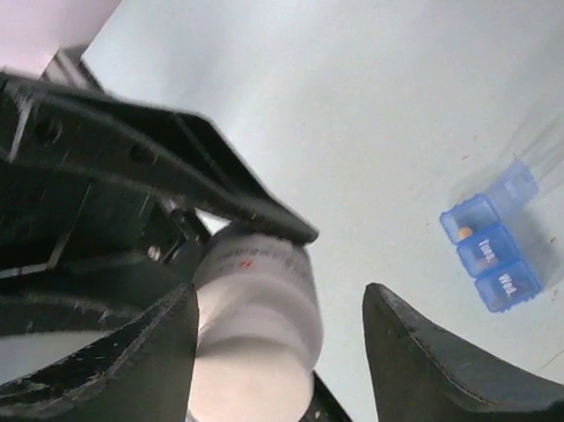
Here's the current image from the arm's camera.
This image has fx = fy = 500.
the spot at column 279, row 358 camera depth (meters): 0.141
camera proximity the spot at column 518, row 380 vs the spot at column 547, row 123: spot at column 518, row 380
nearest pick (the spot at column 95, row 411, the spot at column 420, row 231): spot at column 95, row 411
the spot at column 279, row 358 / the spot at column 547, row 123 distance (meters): 0.339
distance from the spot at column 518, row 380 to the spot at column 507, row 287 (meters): 0.304
